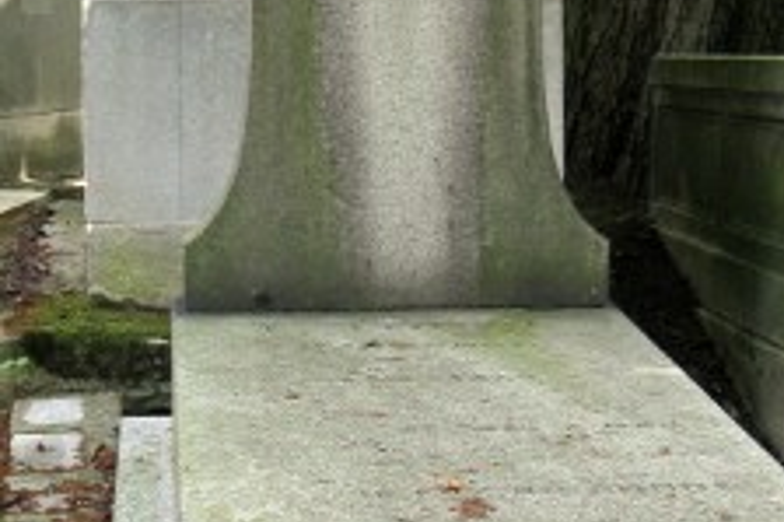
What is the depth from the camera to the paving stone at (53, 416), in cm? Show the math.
Edge pixels: (12, 414), (85, 413)
True size across the line of sight ≈ 18.3 cm
Size in the image = √((85 - 12)² + (414 - 413)²) = 73 px
Focal length ≈ 2210 px
Depth = focal length · true size / size in the image = 2210 · 18.3 / 73 = 554.0 cm
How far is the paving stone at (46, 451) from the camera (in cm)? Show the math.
Edge pixels: (9, 452), (82, 451)
True size across the line of sight ≈ 17.5 cm
Size in the image = √((82 - 9)² + (452 - 451)²) = 73 px
Depth = focal length · true size / size in the image = 2210 · 17.5 / 73 = 529.8 cm
